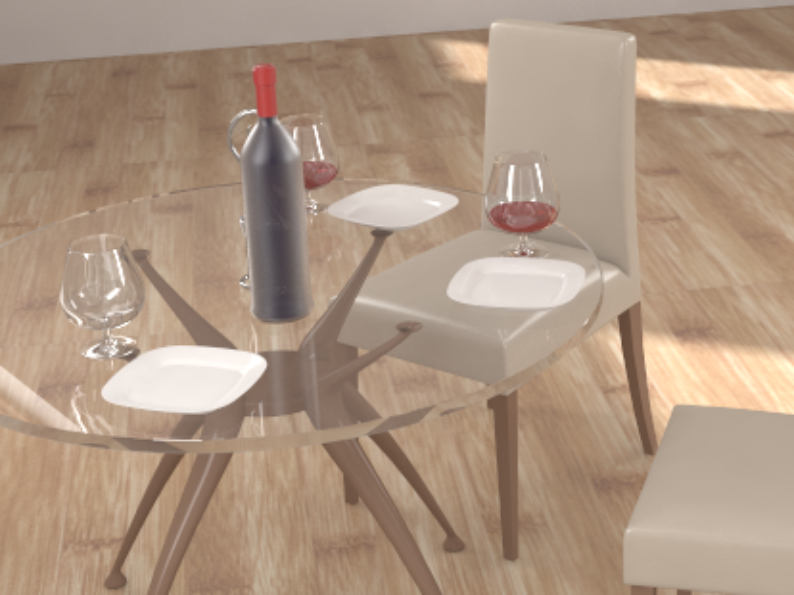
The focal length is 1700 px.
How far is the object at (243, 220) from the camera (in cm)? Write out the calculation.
Edge pixels: (247, 109), (240, 287)
True size ≈ 31.2 cm
Apparent size = √((247 - 240)² + (287 - 109)²) = 178 px
Depth = focal length × true size / apparent size = 1700 × 31.2 / 178 = 298.0 cm
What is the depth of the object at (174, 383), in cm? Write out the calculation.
Edge pixels: (108, 379), (258, 379)
True size ≈ 23.0 cm
Apparent size = 258 - 108 = 150 px
Depth = focal length × true size / apparent size = 1700 × 23.0 / 150 = 260.7 cm
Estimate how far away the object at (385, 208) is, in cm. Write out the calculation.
Edge pixels: (326, 207), (454, 207)
True size ≈ 25.0 cm
Apparent size = 454 - 326 = 128 px
Depth = focal length × true size / apparent size = 1700 × 25.0 / 128 = 332.0 cm
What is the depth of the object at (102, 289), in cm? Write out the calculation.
Edge pixels: (102, 233), (102, 359)
True size ≈ 20.4 cm
Apparent size = 359 - 233 = 126 px
Depth = focal length × true size / apparent size = 1700 × 20.4 / 126 = 275.2 cm
